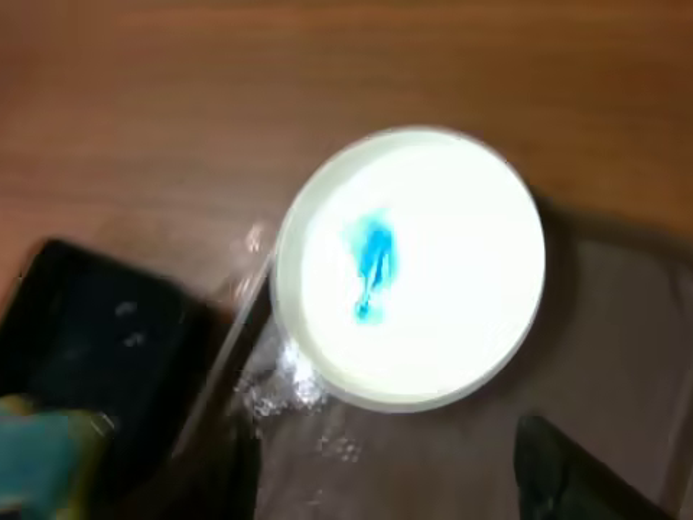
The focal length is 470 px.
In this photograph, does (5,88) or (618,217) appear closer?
(618,217)

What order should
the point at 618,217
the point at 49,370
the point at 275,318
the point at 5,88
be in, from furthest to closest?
1. the point at 5,88
2. the point at 49,370
3. the point at 275,318
4. the point at 618,217

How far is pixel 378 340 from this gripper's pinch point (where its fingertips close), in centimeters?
23.1

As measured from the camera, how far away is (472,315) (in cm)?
30.4

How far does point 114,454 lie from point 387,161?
0.989 ft

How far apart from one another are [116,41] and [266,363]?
0.435 metres

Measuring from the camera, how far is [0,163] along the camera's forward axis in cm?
55.0

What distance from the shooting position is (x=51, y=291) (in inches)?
17.25

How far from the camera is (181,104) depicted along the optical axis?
481mm

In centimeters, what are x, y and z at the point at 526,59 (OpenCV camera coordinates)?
(14.3, -15.8, 35.8)

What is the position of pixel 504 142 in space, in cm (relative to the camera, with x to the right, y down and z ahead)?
(11.9, -8.8, 34.2)

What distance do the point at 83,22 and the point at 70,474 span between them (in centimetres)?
51.6

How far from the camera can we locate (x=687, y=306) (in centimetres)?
26.3

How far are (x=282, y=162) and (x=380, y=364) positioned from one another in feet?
0.647

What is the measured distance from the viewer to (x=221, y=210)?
0.417 meters

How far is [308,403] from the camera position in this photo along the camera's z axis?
332 millimetres

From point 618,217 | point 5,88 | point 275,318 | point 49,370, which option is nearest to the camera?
point 618,217

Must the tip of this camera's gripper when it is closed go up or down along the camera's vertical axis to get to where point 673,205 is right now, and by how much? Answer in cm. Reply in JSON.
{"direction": "up", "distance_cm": 7.0}

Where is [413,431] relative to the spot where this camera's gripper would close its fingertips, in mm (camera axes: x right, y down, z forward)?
(36, 76, 205)

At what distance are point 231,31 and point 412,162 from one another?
0.274 meters

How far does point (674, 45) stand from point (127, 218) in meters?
0.476

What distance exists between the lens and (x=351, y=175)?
0.360m

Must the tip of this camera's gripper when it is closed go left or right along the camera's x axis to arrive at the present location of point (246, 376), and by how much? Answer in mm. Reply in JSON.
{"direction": "left", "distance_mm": 82}

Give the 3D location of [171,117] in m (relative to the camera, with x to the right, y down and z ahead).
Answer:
(-0.173, -0.141, 0.480)

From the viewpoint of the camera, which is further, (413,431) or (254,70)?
(254,70)

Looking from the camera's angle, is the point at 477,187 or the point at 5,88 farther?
the point at 5,88

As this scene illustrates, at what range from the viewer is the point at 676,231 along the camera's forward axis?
27.8 cm
